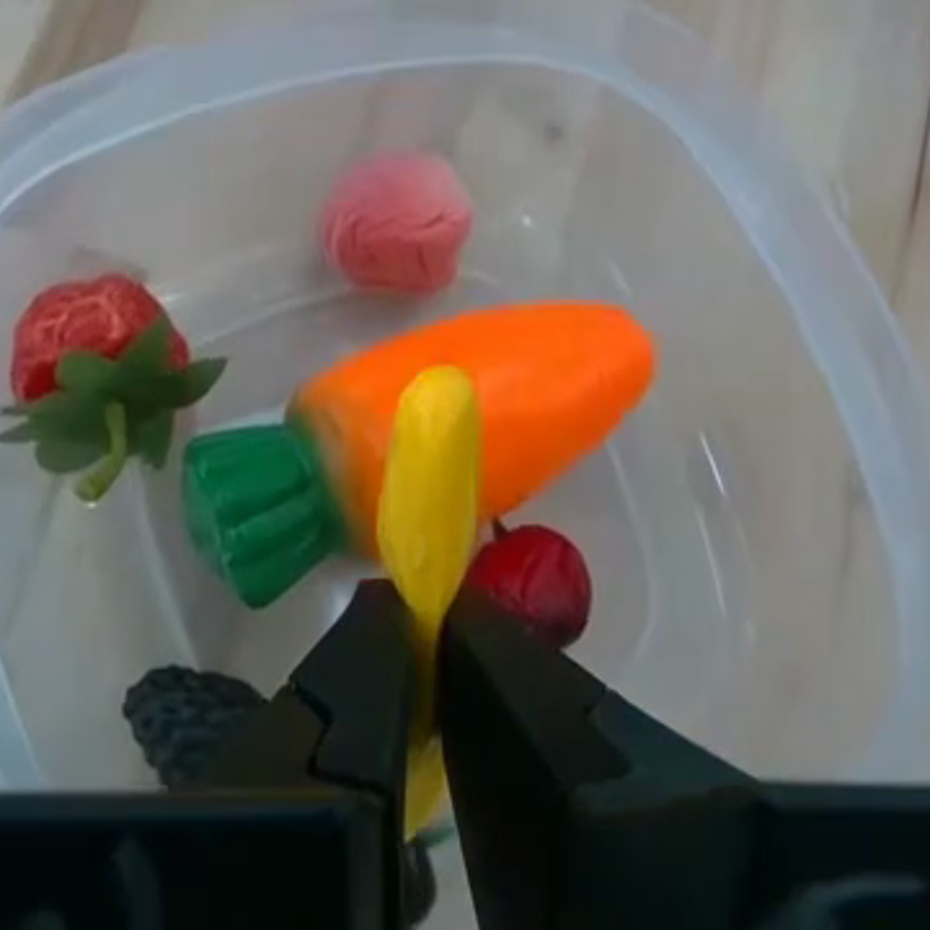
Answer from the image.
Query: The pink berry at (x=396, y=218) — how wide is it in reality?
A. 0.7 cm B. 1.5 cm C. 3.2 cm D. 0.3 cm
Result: C.
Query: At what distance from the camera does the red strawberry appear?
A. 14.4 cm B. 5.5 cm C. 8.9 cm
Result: A.
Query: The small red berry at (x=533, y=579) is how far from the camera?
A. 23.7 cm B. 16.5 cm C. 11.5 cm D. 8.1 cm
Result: B.
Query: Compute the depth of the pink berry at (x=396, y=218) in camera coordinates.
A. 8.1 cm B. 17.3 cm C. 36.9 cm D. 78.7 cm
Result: B.
